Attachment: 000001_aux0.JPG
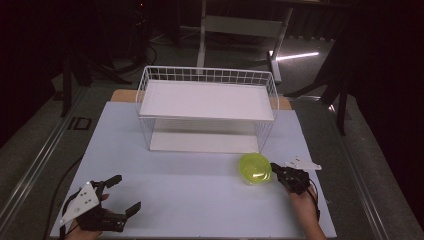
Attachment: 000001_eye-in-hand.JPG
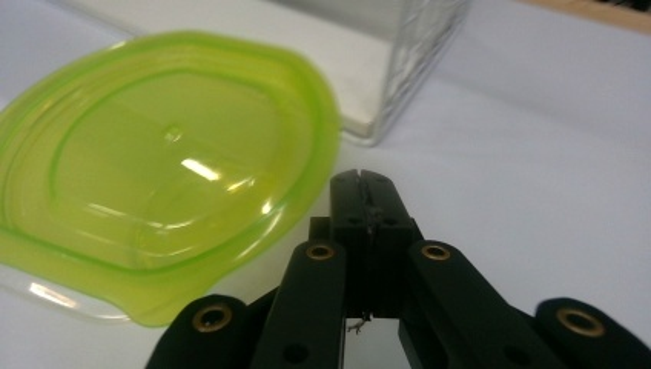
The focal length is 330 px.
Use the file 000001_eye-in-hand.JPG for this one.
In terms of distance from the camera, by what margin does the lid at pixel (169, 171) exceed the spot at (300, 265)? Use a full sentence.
Along the optical axis, the lid at pixel (169, 171) is offset behind the spot at (300, 265) by 9.3 centimeters.
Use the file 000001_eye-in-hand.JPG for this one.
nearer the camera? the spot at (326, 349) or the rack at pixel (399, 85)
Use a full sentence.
Of the spot at (326, 349) and the rack at pixel (399, 85), nearest the camera position is the spot at (326, 349).
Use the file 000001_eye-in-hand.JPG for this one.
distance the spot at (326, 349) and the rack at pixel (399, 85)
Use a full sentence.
The segment joining the spot at (326, 349) and the rack at pixel (399, 85) has a length of 17.8 centimeters.
